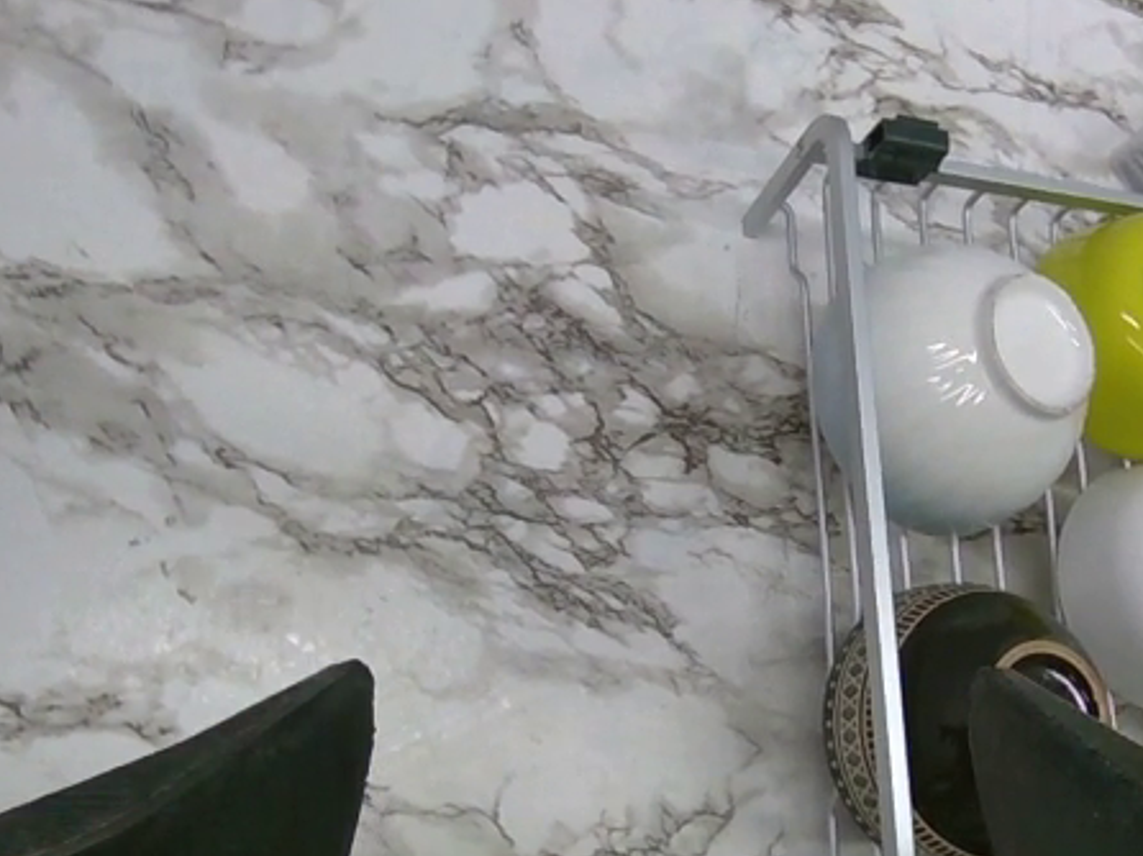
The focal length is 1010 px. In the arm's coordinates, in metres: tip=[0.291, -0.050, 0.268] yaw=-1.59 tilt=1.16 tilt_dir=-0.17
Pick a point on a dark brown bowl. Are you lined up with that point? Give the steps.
Dark brown bowl: pixel (954, 629)
Where the gripper would land if lowered straight down: (480, 773)
Gap right in the picture ≈ 0.153 m
Gap up in the picture ≈ 0.048 m
Picture right, in the arm's axes = (cos(yaw), sin(yaw)) = (cos(-1.59), sin(-1.59)) = (-0.019, -1.000)
Picture up, in the arm's axes = (-sin(yaw), cos(yaw)) = (1.000, -0.019)
Move = gap right × picture right + gap up × picture up = 0.153 × (-0.019, -1.000) + 0.048 × (1.000, -0.019) = (0.045, -0.154) m
Goal = tip + move = (0.291, -0.050) + (0.045, -0.154) = (0.336, -0.204) m
Length of the move = √(0.045² + (-0.154)²) = 0.160 m
Lined up (within 0.02 m)? 0.160 ≥ 0.02, so no
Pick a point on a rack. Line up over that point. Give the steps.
Rack: pixel (898, 180)
Where the gripper would land if lowered straight down: (480, 773)
Gap right in the picture ≈ 0.149 m
Gap up in the picture ≈ 0.243 m
Picture right, in the arm's axes = (cos(yaw), sin(yaw)) = (cos(-1.59), sin(-1.59)) = (-0.019, -1.000)
Picture up, in the arm's axes = (-sin(yaw), cos(yaw)) = (1.000, -0.019)
Move = gap right × picture right + gap up × picture up = 0.149 × (-0.019, -1.000) + 0.243 × (1.000, -0.019) = (0.240, -0.154) m
Goal = tip + move = (0.291, -0.050) + (0.240, -0.154) = (0.531, -0.204) m
Length of the move = √(0.240² + (-0.154)²) = 0.285 m
Lined up before the move (within 0.02 m)? 0.285 ≥ 0.02, so no
